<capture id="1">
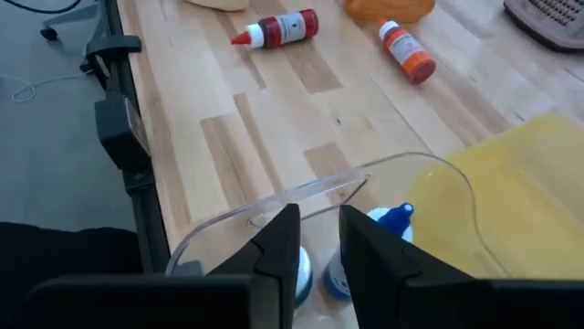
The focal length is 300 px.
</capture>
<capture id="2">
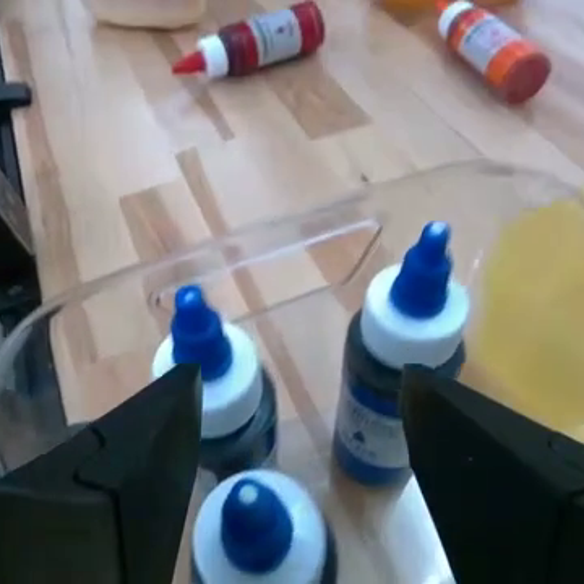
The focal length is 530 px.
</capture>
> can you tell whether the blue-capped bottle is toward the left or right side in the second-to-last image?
right
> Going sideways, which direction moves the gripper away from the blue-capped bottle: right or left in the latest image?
left
